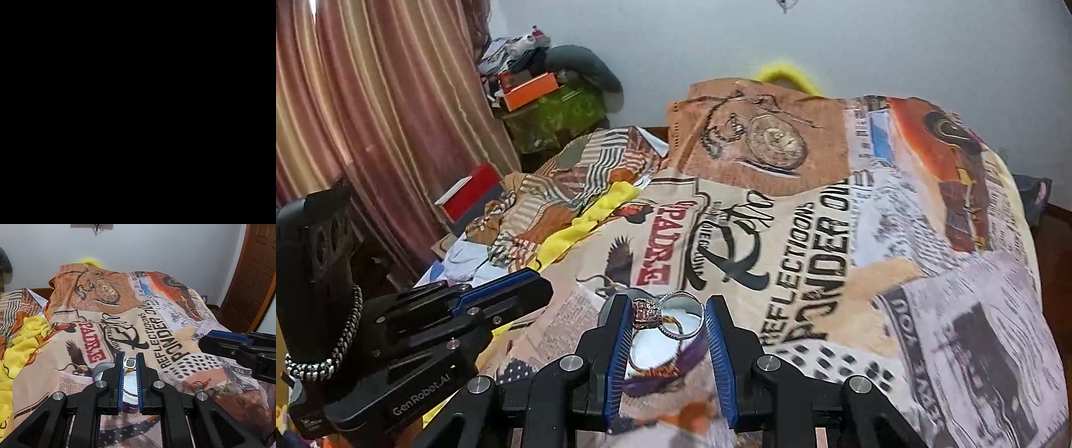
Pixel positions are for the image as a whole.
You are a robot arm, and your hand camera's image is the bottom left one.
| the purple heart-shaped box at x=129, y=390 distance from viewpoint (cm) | 21.6 |
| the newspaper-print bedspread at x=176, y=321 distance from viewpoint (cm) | 42.2 |
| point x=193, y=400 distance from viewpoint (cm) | 6.9 |
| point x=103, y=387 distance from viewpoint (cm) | 7.8 |
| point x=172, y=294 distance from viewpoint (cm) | 72.9 |
